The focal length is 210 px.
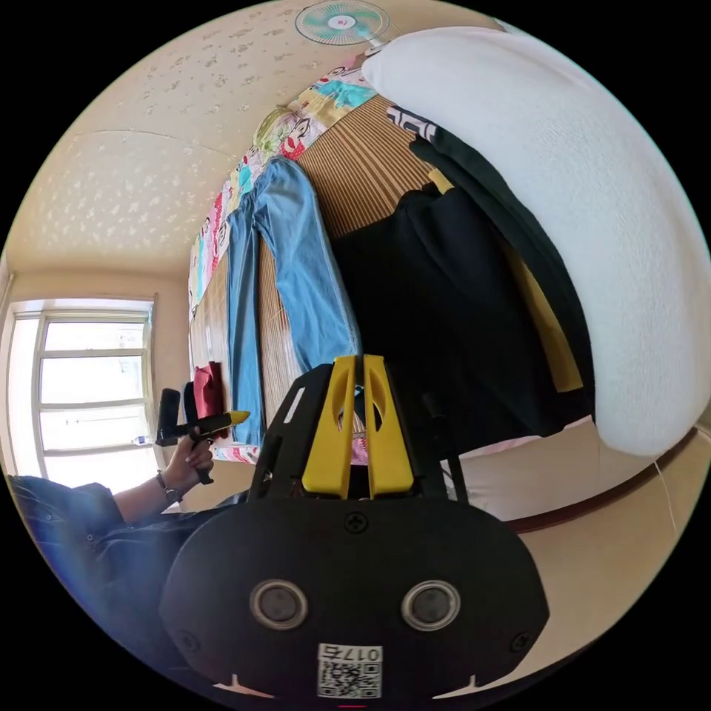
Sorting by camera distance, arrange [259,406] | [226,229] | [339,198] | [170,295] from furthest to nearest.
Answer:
[170,295], [226,229], [259,406], [339,198]

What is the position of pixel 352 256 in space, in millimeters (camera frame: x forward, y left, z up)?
(325, -2, 180)

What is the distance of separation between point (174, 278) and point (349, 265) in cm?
267.5

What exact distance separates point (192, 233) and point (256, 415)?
2.076 metres

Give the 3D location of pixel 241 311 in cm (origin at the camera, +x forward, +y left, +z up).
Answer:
(75.0, 43.9, 20.5)

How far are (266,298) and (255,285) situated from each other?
99 millimetres

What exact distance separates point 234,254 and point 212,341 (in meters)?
0.493

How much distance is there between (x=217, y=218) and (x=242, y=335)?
1217mm

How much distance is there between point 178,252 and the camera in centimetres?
157.8

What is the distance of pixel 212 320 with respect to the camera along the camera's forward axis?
3.347 feet

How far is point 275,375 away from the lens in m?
0.633

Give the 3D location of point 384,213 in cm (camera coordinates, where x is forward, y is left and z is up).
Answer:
(40.1, -7.6, 34.0)

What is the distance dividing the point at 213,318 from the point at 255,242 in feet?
1.813

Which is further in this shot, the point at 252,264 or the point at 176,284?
the point at 176,284

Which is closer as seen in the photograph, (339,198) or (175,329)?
(339,198)

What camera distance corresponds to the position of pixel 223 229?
1.036 metres

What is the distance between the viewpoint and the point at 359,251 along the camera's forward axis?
320mm

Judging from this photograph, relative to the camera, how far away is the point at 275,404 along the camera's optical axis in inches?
25.03

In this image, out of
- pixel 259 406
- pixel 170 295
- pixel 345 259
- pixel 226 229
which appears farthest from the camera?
pixel 170 295

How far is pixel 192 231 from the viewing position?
1.446m

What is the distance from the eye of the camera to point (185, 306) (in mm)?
1868

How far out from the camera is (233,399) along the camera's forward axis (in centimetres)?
80.4
